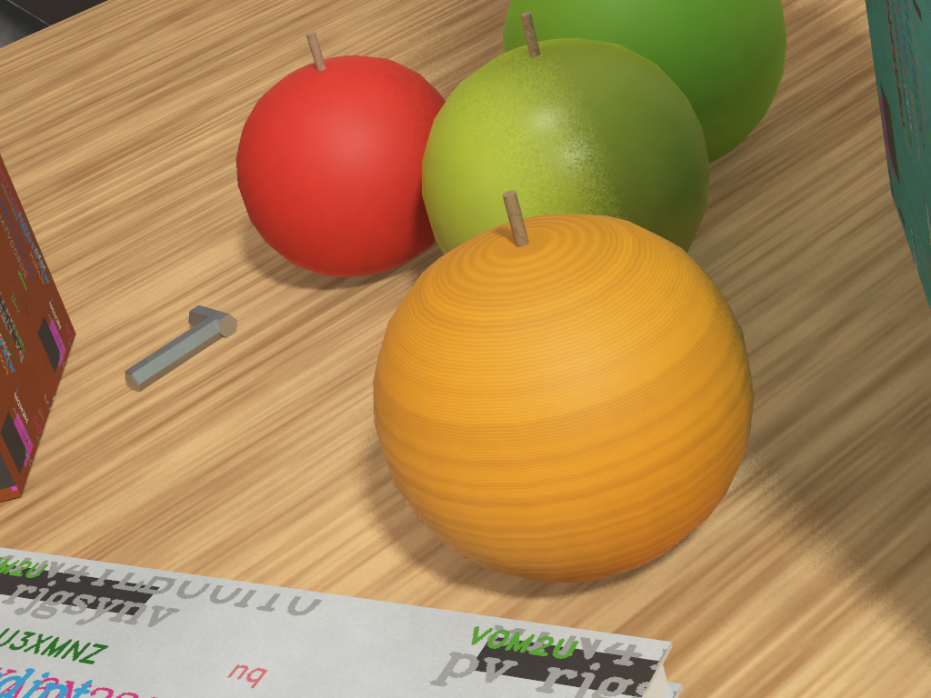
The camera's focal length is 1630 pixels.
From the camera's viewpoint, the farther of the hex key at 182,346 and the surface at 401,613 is the hex key at 182,346.
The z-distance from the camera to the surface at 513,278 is 28.6 centimeters.
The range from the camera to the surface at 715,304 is 29.3 centimeters.
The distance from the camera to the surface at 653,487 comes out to 28.1 centimeters.
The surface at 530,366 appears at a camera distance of 27.6 centimeters.
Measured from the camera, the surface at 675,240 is 38.0 centimeters away.
